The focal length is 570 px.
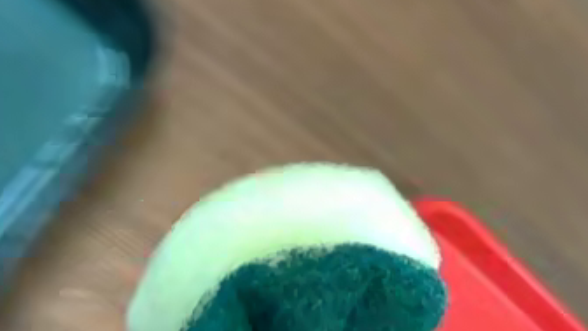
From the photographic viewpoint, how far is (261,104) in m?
0.277

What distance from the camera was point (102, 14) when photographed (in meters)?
0.228

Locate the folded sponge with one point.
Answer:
[284, 286]

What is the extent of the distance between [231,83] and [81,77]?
0.229 feet

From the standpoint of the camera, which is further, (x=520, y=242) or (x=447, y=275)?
(x=520, y=242)

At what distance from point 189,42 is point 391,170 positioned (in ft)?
0.416

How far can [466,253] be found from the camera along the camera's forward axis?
12.66 inches

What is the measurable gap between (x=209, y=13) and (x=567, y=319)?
0.277 metres

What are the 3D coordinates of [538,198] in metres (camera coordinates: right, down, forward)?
(0.159, 0.022, 0.372)

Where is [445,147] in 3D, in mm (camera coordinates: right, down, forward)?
(89, -10, 336)

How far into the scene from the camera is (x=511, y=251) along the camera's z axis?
0.350 metres

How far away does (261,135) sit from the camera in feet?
0.896

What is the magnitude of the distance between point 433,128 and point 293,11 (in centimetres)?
10.7

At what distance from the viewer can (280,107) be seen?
28.2 cm

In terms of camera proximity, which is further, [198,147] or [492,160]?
[492,160]

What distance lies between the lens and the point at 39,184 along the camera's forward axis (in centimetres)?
21.6

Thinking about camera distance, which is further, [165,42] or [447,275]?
[447,275]

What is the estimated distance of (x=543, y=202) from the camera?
1.229ft
